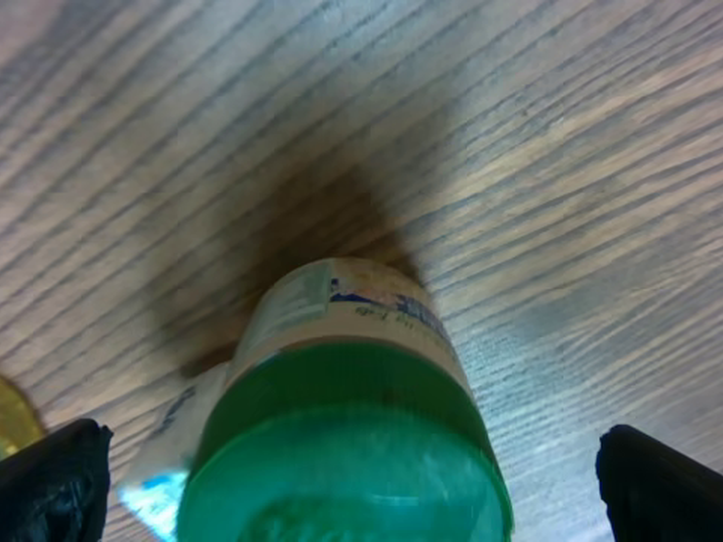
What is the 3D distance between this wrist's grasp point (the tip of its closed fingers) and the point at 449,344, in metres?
0.045

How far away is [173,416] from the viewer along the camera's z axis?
14.7 centimetres

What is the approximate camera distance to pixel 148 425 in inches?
7.15

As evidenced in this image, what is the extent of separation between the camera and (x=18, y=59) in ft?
0.457

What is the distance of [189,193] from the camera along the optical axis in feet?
0.505

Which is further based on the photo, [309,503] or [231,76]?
[231,76]

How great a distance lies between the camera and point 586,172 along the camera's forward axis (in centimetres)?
15.6

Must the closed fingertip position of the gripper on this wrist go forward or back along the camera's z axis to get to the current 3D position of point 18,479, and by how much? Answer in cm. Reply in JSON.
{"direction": "back", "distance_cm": 2.4}

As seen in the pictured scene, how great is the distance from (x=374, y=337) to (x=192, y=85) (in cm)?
9.5

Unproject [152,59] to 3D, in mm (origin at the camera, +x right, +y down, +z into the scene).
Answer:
(-60, -61, 141)

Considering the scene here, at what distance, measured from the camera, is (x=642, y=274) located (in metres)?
0.169

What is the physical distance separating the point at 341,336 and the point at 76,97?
0.361ft

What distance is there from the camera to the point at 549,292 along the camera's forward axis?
0.557 feet

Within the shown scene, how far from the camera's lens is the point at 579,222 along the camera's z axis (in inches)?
6.35

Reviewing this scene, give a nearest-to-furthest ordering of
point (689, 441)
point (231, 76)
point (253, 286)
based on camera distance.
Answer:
point (231, 76) < point (253, 286) < point (689, 441)

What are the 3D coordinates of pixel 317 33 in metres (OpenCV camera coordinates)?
(-0.013, -0.068, 0.140)

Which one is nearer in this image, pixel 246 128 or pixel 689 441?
pixel 246 128

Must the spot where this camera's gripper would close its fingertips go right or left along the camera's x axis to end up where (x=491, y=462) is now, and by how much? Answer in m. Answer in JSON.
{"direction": "right", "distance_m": 0.024}

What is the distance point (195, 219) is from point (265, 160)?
0.098ft

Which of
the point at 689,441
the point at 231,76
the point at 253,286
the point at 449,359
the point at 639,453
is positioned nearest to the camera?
the point at 639,453

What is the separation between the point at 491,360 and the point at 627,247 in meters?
0.061

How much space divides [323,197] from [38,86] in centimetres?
8.9

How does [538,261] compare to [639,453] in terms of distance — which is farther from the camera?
[538,261]

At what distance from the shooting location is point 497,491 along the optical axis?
92 mm

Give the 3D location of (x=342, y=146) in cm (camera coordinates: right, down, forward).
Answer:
(-0.6, -3.8, 15.1)

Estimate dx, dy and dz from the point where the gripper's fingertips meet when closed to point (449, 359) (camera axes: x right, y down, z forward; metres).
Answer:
(0.020, -0.014, 0.021)
